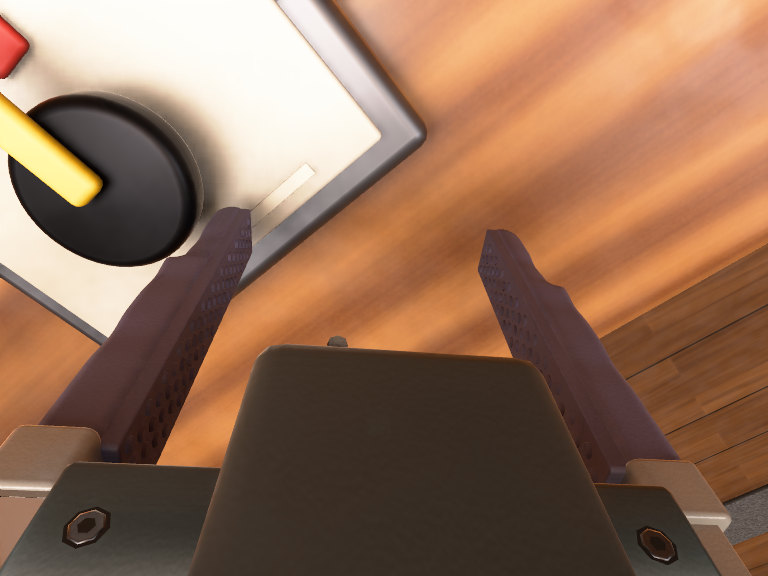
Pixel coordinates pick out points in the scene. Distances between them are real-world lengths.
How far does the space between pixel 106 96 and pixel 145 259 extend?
49mm

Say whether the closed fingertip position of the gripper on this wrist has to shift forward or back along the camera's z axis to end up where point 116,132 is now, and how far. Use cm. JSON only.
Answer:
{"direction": "back", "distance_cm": 3.5}

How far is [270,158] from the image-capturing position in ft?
0.538

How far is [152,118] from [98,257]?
0.161 feet

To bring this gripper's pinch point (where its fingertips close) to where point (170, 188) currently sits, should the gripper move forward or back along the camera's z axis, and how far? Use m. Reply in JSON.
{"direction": "back", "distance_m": 0.026}

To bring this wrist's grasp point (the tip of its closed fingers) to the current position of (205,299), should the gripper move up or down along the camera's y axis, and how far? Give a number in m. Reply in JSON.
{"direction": "down", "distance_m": 0.020}

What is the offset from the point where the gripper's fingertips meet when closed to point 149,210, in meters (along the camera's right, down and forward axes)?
(-0.066, -0.007, -0.023)

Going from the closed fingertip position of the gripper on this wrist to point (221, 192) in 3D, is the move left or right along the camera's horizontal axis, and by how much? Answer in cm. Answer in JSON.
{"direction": "left", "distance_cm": 5.3}

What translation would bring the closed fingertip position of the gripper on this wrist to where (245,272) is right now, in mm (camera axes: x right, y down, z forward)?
(-50, 10, 24)

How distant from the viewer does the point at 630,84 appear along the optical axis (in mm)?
179

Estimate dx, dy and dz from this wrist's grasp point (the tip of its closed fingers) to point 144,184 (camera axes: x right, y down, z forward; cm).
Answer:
(-6.6, -1.4, -2.7)

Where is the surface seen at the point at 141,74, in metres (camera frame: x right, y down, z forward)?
(-0.076, -0.067, 0.149)

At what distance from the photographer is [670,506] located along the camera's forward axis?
0.208 ft

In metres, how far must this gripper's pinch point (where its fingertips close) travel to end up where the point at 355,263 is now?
0.049

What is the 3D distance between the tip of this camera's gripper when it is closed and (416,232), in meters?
0.046

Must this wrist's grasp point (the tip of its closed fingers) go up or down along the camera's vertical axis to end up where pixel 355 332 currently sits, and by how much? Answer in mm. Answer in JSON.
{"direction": "down", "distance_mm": 39}

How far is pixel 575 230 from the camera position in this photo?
21.0 cm

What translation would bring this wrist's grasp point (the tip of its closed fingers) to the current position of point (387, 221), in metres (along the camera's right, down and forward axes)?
(0.007, -0.012, 0.037)

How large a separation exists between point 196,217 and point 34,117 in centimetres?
4.8

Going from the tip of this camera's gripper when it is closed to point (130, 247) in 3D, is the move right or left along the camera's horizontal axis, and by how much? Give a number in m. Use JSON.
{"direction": "left", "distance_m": 0.075}
